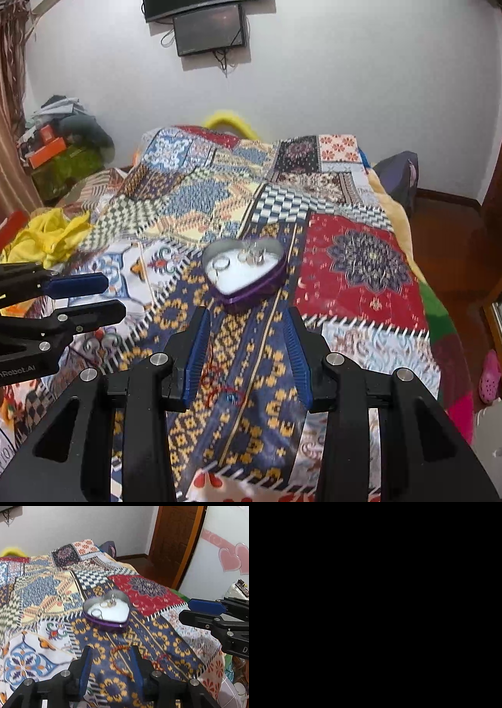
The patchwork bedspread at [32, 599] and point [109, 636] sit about 22.7 cm from each other.
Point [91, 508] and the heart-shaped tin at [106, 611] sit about 146.3 cm from each other.
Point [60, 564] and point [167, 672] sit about 67.5 cm from each other.
